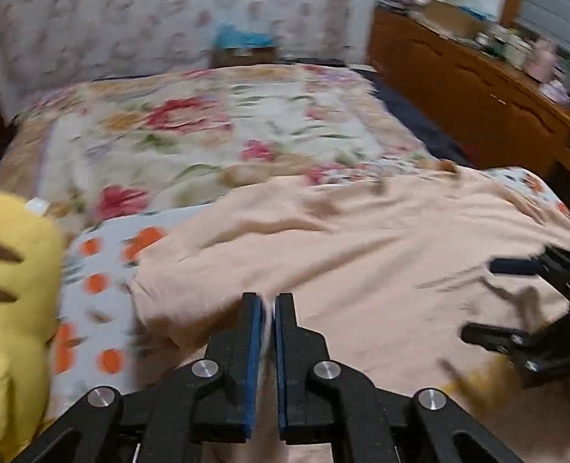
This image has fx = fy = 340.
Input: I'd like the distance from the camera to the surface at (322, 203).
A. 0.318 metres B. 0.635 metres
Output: A
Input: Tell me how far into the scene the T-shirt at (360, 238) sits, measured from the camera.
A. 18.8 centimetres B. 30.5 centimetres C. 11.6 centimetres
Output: B
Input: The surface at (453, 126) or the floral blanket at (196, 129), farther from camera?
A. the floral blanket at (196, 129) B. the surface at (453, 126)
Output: B
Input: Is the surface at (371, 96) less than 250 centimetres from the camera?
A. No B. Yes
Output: B
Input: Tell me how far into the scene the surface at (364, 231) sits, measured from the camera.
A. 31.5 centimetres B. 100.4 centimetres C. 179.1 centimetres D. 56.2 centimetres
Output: A
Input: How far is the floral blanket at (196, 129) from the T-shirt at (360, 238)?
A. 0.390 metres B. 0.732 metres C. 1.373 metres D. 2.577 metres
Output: B
